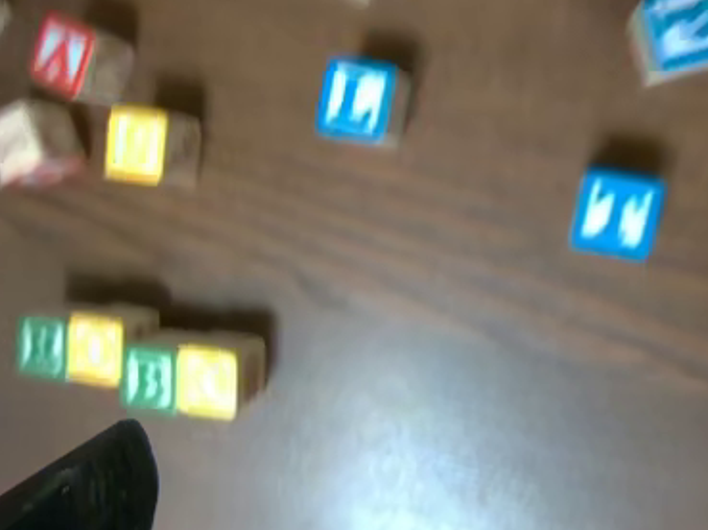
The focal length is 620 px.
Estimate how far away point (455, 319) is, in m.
0.292
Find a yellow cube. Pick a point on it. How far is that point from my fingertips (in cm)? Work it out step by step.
Where the fingertips would meet: at (426, 458), depth ≈ 9.5 cm
Yellow cube: at (206, 363), depth ≈ 28.8 cm
Forward = object depth - fingertip depth = 28.8 - 9.5 = 19.3 cm
Right of the fingertips ≈ -10.2 cm
Down from the fingertips ≈ 2.7 cm
Distance = √(forward² + right² + down²) = √(19.3² + (-10.2)² + 2.7²) = 22.0 cm
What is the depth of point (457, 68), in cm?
28.2
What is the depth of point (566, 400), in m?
0.285
